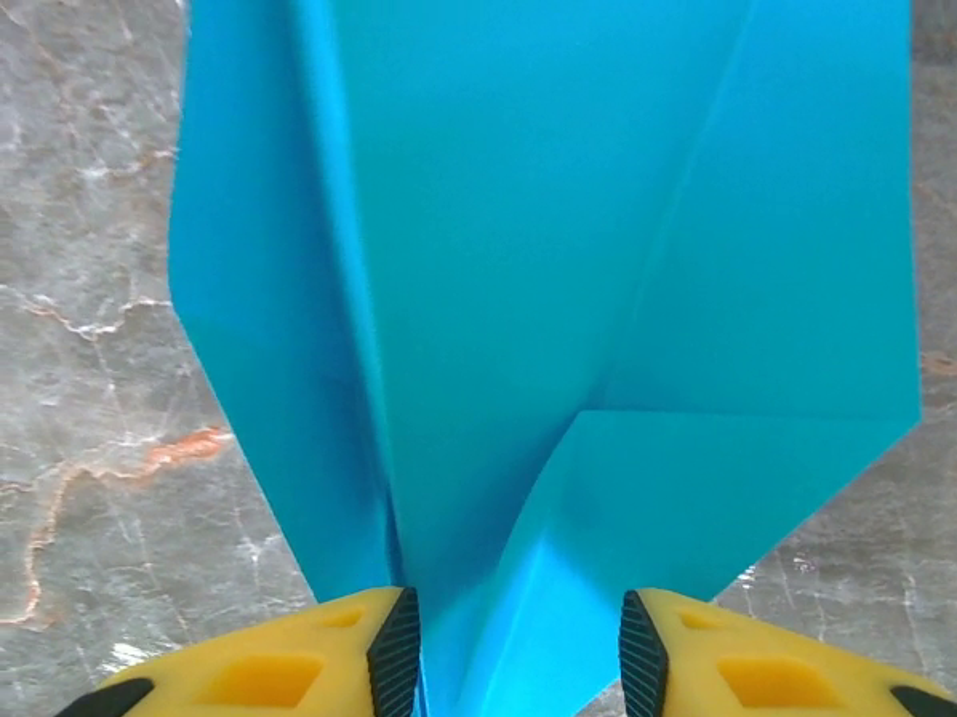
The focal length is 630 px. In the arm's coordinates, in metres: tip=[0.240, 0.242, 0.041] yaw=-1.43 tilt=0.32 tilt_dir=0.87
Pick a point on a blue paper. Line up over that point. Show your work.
Blue paper: pixel (541, 280)
Where the gripper would land: (542, 556)
Error right in the picture ≈ 0.000 m
Error up in the picture ≈ 0.049 m
Picture right, in the arm's axes = (cos(yaw), sin(yaw)) = (cos(-1.43), sin(-1.43)) = (0.140, -0.990)
Picture up, in the arm's axes = (-sin(yaw), cos(yaw)) = (0.990, 0.140)
Move = error right · picture right + error up · picture up = 0.000 · (0.140, -0.990) + 0.049 · (0.990, 0.140) = (0.049, 0.007) m
Target = tip + move = (0.240, 0.242) + (0.049, 0.007) = (0.289, 0.249) m
Length of the move = √(0.049² + 0.007²) = 0.049 m
Lined up to begin with (within 0.02 m)? 0.049 ≥ 0.02, so no
